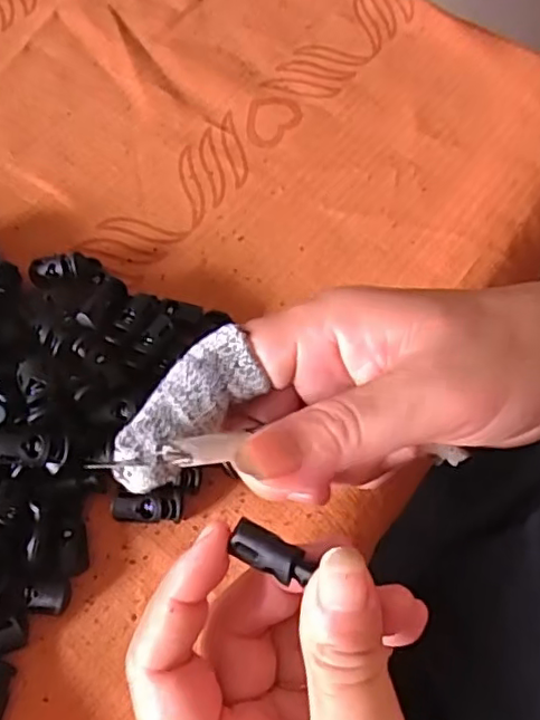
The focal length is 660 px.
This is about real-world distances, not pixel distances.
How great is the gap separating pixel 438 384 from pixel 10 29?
35.2 cm

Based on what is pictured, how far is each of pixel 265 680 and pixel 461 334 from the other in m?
0.112

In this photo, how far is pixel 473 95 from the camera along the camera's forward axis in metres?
0.381

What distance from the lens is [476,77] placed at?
1.273 feet

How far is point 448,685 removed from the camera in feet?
0.941

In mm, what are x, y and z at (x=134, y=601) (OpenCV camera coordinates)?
(-51, 91, 241)

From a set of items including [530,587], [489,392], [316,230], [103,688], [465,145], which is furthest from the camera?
[465,145]

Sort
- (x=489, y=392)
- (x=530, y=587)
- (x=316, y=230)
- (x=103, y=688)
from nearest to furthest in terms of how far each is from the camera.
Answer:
(x=489, y=392), (x=103, y=688), (x=530, y=587), (x=316, y=230)

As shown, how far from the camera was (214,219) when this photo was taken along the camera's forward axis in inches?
12.99

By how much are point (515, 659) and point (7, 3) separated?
1.466ft

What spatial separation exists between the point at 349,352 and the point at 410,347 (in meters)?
0.018

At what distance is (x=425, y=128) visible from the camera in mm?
367

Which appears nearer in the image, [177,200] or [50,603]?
[50,603]

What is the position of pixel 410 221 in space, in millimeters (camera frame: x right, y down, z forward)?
(70, -69, 337)

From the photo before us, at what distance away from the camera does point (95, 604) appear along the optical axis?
0.240 m

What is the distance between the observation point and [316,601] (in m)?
0.160

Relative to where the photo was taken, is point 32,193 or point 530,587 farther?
point 32,193

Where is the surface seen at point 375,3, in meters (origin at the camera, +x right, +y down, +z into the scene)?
(0.063, -0.214, 0.412)

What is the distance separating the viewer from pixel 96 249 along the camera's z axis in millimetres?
317

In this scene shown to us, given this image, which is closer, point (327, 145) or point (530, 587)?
point (530, 587)

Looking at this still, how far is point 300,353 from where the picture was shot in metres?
0.193

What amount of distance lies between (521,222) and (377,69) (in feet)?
0.412

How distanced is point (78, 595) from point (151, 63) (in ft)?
0.957
